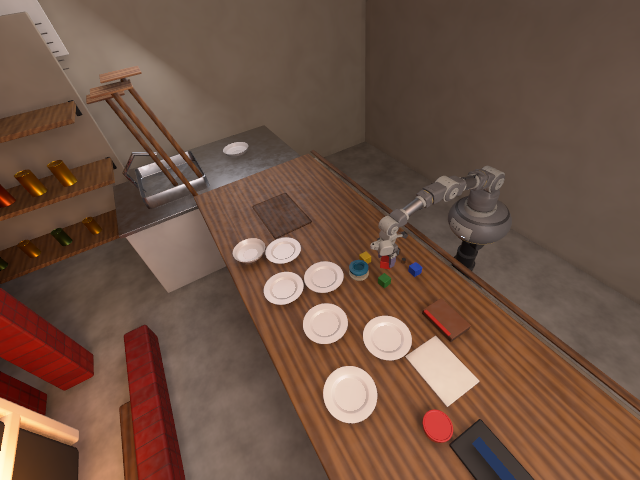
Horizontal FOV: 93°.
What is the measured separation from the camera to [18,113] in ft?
7.559

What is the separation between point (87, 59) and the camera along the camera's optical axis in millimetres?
2635

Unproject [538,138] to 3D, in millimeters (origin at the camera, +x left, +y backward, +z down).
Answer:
(-1817, -2524, -844)

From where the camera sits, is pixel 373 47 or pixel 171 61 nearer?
pixel 171 61

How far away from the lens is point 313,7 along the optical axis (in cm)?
329.6

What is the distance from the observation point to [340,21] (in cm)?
352.3

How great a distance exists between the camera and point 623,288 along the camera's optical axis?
244.2cm

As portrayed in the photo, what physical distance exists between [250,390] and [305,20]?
3698mm

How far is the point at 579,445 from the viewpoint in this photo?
3.461 ft

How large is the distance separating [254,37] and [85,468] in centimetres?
389.5

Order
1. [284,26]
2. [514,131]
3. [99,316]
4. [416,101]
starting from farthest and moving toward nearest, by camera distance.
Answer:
[416,101], [284,26], [99,316], [514,131]

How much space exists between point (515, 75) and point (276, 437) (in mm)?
3276

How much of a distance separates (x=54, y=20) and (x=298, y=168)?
2.246 metres

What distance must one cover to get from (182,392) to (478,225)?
233.1cm

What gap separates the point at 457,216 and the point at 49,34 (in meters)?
3.218

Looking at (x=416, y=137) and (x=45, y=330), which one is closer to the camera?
(x=45, y=330)

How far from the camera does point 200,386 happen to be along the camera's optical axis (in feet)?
7.489

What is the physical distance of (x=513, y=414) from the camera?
1.140m

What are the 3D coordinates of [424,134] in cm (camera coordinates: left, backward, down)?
(-124.2, -360.8, -125.4)

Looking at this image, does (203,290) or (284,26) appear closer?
(203,290)

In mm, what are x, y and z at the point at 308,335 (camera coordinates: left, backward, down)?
(54, -1437, 452)

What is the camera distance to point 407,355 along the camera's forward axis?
1330 millimetres

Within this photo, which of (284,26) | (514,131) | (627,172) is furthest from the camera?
(284,26)
